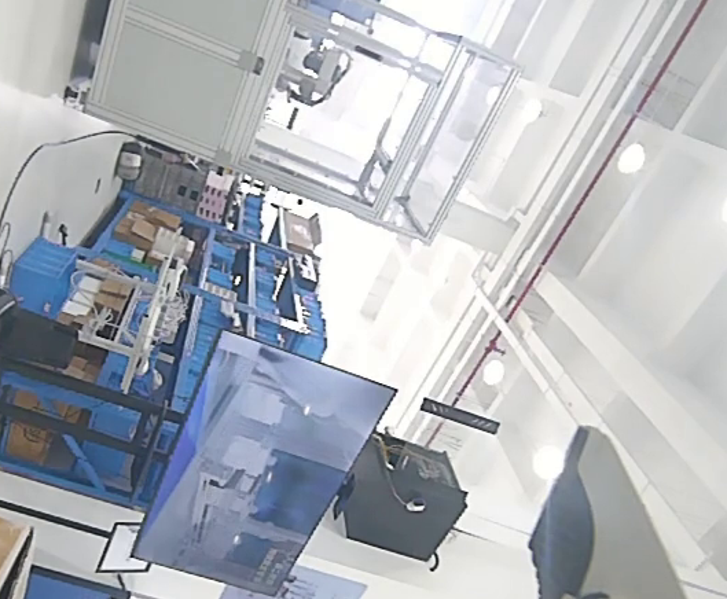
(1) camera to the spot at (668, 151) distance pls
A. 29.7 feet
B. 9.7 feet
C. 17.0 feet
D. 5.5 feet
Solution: A
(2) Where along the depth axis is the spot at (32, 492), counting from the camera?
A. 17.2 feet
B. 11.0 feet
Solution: B
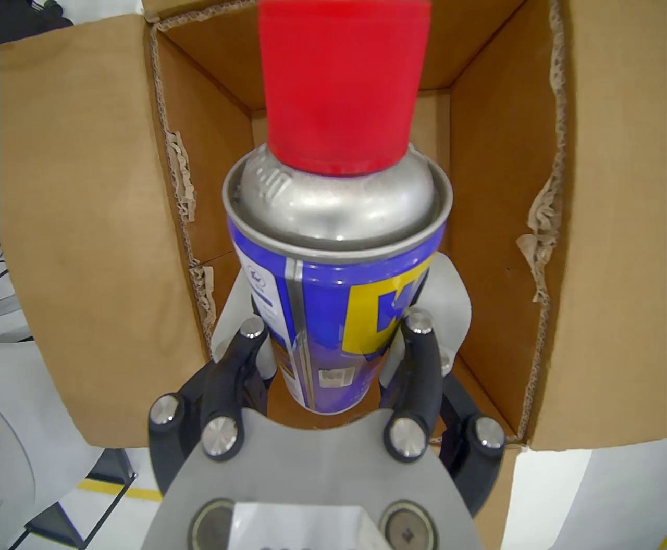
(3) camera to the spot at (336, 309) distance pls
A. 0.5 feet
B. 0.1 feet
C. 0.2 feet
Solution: C
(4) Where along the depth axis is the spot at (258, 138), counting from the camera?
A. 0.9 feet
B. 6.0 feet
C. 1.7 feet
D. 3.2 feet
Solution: A
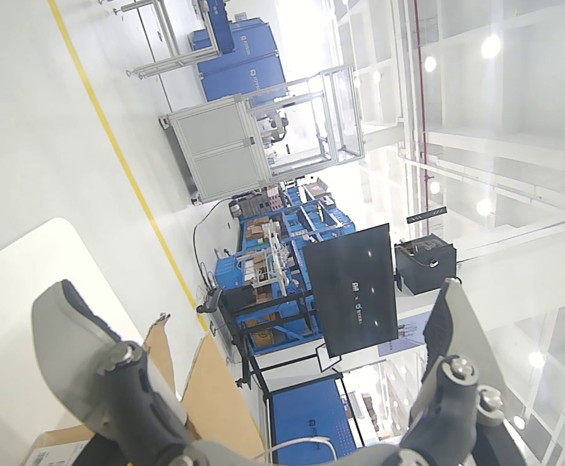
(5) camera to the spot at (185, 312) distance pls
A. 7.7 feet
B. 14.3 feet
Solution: A
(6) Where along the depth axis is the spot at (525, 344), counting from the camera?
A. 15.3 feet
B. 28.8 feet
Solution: A
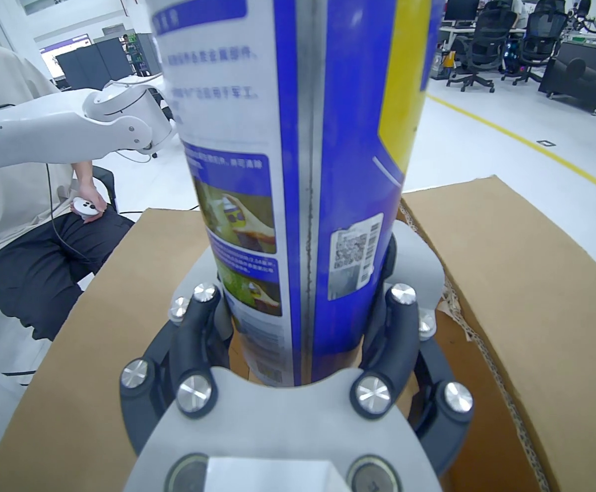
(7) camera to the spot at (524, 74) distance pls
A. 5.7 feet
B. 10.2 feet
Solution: B
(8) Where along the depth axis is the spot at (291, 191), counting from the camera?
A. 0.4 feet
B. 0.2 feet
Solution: B
